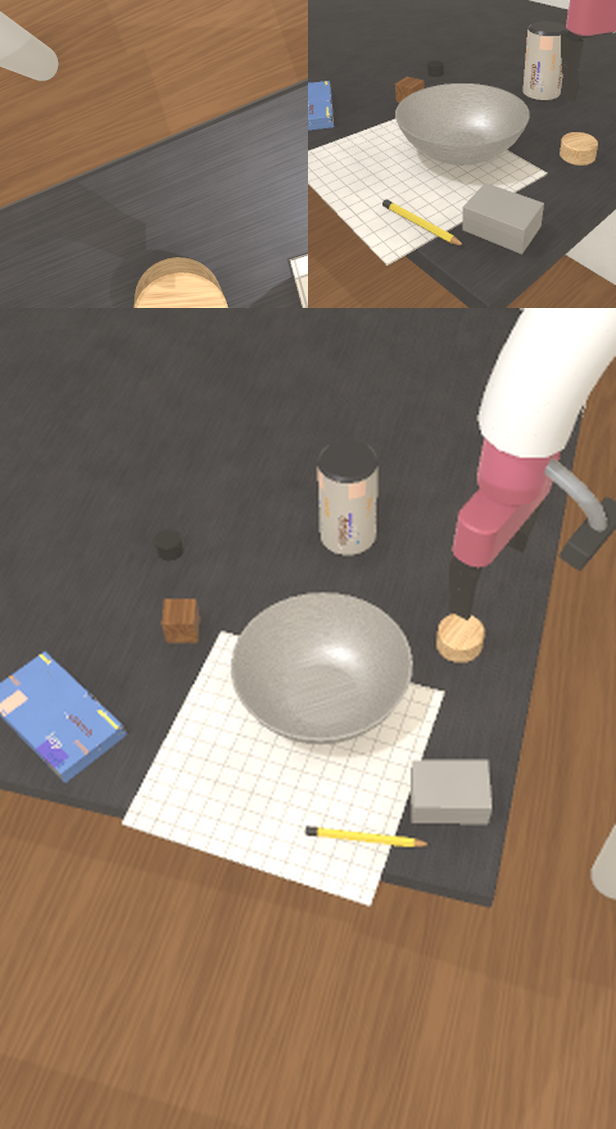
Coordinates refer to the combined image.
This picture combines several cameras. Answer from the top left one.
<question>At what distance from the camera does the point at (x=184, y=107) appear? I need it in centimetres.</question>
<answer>Approx. 105.8 cm</answer>
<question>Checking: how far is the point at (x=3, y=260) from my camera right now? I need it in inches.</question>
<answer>Approx. 8.4 in</answer>
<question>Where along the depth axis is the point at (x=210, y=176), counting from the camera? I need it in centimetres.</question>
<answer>Approx. 21.1 cm</answer>
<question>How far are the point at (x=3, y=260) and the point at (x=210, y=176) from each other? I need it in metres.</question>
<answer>Approx. 0.125 m</answer>
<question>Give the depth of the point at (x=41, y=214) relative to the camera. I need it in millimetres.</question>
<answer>Approx. 212 mm</answer>
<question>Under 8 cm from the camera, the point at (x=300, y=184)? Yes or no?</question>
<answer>No</answer>
